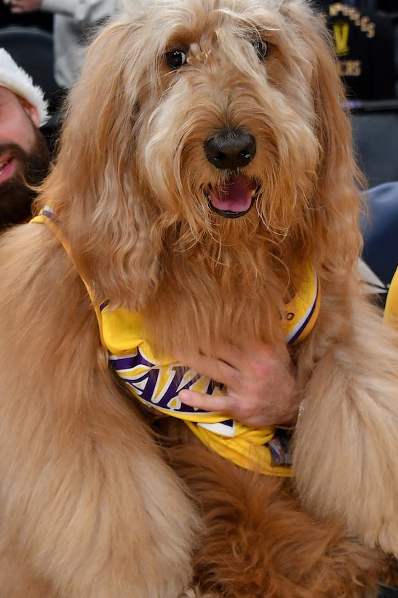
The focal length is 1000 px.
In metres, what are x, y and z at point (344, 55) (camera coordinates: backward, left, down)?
(-4.20, -0.60, -1.00)

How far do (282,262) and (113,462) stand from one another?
0.41m

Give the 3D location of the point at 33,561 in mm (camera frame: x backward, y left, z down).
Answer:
(-1560, 263, 417)

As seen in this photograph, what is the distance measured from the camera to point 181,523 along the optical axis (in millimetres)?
1544

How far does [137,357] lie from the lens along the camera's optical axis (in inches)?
62.7

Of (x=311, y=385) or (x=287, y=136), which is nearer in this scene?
(x=287, y=136)

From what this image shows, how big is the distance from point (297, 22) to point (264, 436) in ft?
2.22

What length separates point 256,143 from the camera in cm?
137

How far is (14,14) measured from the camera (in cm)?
537

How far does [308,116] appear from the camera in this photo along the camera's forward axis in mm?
1510

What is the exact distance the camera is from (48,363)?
62.4 inches

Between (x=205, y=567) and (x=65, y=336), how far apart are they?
0.43m

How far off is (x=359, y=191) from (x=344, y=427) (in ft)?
1.28

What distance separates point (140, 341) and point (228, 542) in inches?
13.9

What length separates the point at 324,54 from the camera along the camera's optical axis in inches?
61.7

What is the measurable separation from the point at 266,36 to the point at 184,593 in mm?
843

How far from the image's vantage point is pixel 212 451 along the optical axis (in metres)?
1.68

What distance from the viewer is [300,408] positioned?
66.4 inches

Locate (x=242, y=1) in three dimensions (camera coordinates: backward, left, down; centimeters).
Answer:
(-147, -6, -42)

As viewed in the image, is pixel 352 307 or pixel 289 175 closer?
pixel 289 175
